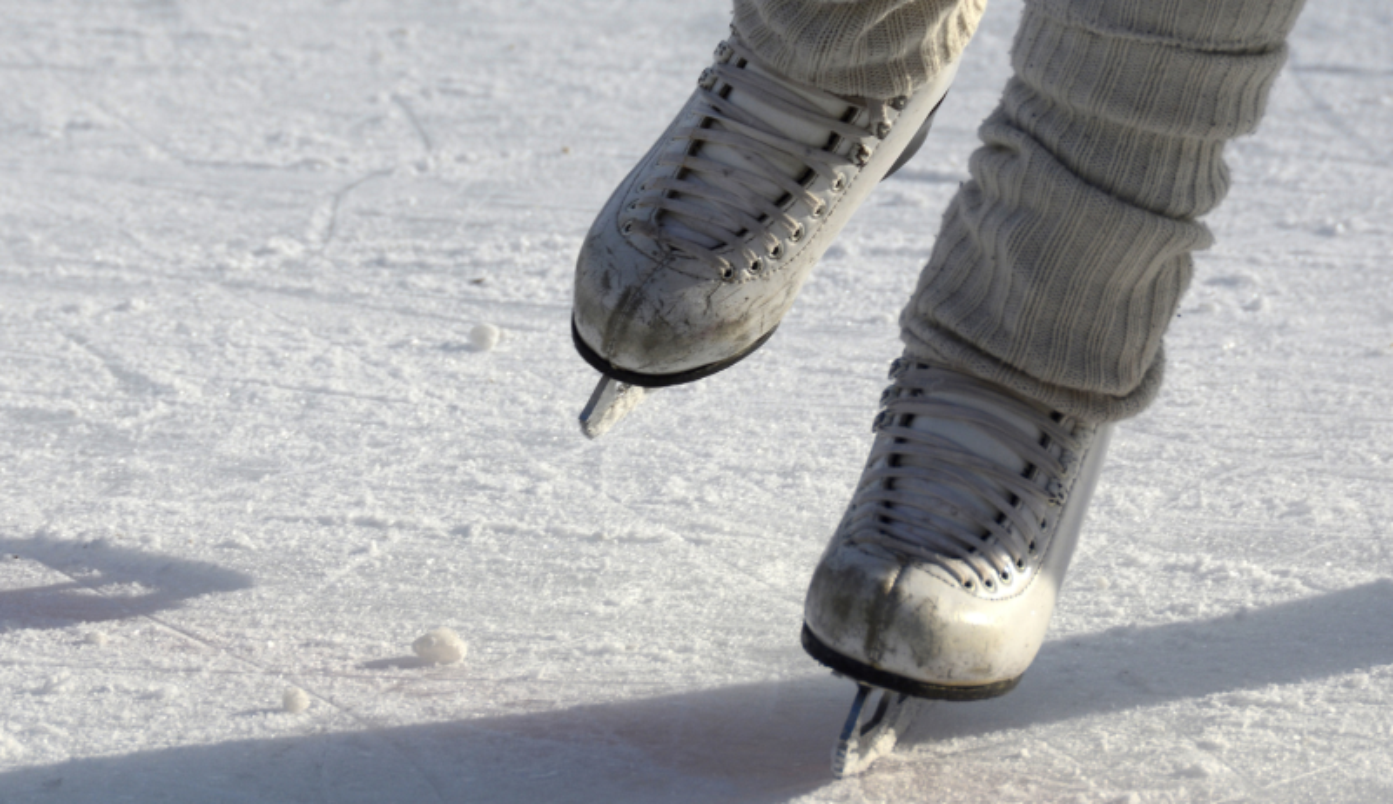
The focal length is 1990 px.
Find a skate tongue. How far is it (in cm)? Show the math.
Pixel: (756, 162)
Edge pixels: (672, 234), (814, 91)
Size in the image = sqrt((814 - 672)^2 + (234 - 91)^2) = 202 px
Physical size: about 8.8 cm
Depth = focal length * physical size / size in the image = 1990 * 8.8 / 202 = 86.7 cm
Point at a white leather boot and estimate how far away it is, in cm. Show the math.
Pixel: (730, 220)
Edge pixels: (584, 422), (949, 67)
Size in the image = sqrt((949 - 584)^2 + (422 - 67)^2) = 509 px
Physical size: about 22.3 cm
Depth = focal length * physical size / size in the image = 1990 * 22.3 / 509 = 87.2 cm
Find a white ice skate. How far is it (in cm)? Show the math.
Pixel: (949, 547)
Edge pixels: (848, 773), (1016, 397)
Size in the image = sqrt((1016 - 848)^2 + (773 - 397)^2) = 412 px
Physical size: about 16.5 cm
Depth = focal length * physical size / size in the image = 1990 * 16.5 / 412 = 79.7 cm
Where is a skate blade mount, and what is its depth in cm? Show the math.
Pixel: (871, 730)
Edge pixels: (833, 775), (902, 693)
Size in the image = sqrt((902 - 833)^2 + (775 - 693)^2) = 107 px
Physical size: about 4.3 cm
Depth = focal length * physical size / size in the image = 1990 * 4.3 / 107 = 80.0 cm
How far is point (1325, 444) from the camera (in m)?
1.03
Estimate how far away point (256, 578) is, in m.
0.91
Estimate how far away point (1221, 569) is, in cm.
92.9
